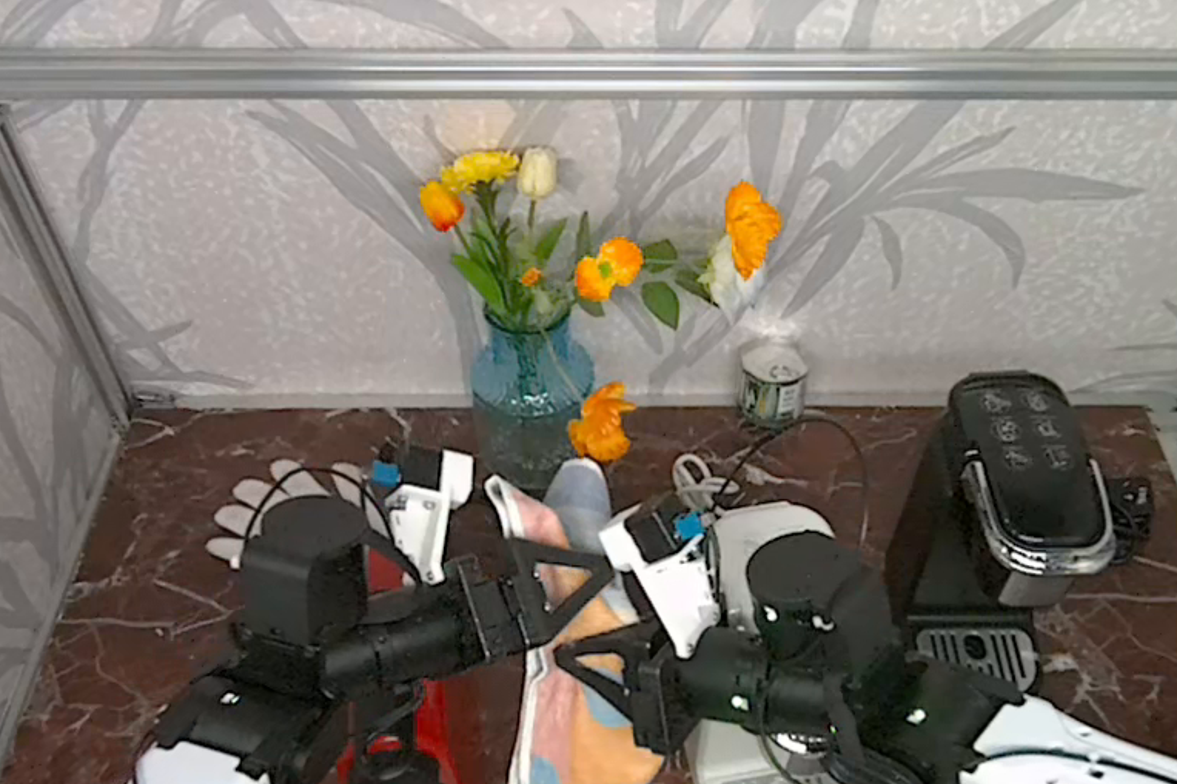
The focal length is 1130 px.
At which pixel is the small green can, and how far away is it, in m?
(774, 381), 1.180 m
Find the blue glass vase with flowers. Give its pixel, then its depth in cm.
(536, 412), 107.8 cm
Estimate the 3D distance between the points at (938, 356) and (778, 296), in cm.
20.3
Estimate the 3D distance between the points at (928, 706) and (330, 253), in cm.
77.3
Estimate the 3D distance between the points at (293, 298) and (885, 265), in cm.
60.8
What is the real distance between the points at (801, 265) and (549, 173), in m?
0.286
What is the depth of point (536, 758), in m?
0.738
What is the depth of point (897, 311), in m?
1.197
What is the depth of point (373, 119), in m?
1.020
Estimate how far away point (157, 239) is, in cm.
110.9
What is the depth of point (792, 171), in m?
1.068
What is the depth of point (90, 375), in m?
1.195
